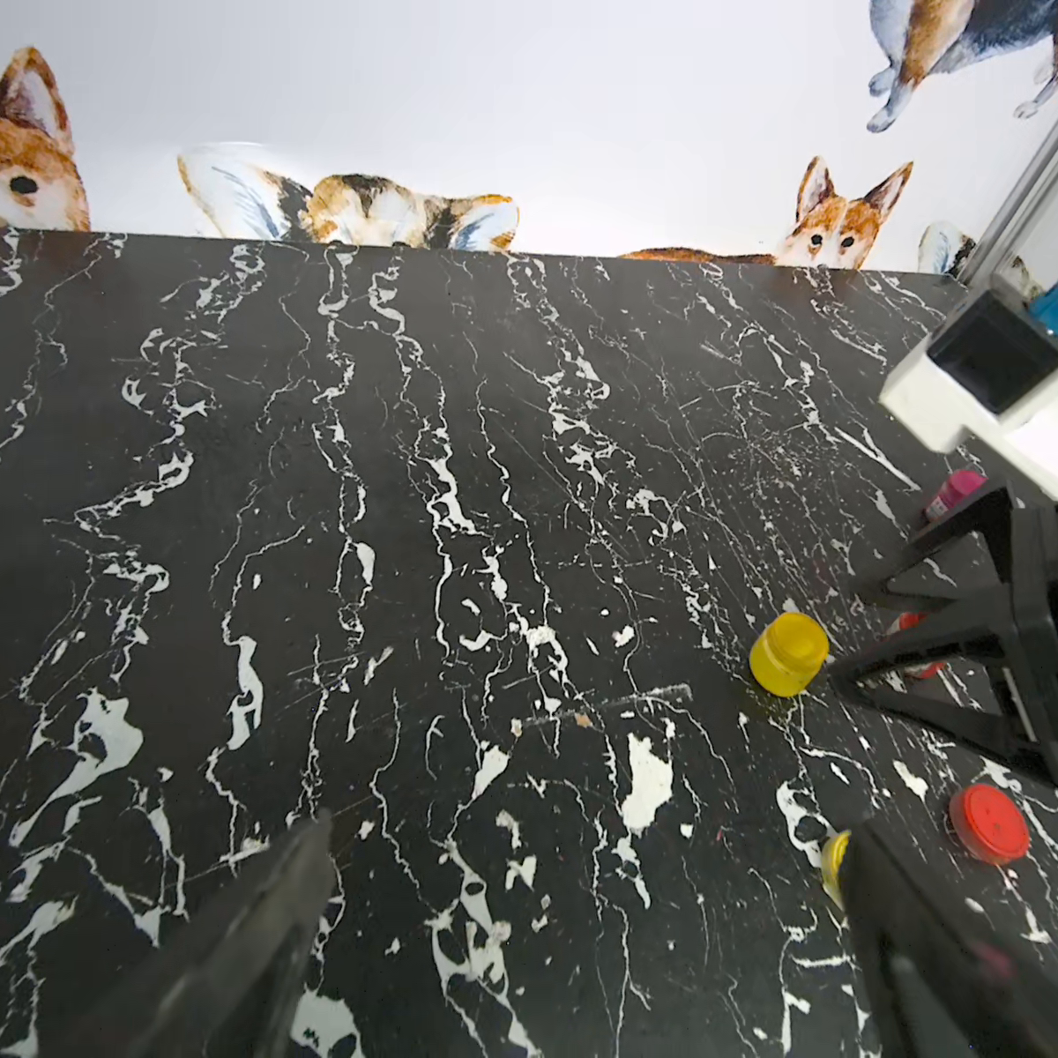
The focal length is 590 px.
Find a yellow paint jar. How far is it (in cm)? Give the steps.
Position in the image: (791, 653)
Endpoints: (765, 688), (813, 620)
Size in the image = sqrt((813 - 765)^2 + (688 - 620)^2) = 83 px
True size ≈ 4.3 cm
Depth = focal length * true size / size in the image = 590 * 4.3 / 83 = 30.6 cm
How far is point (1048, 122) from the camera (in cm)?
69.3
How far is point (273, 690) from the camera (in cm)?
27.1
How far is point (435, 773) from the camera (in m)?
0.263
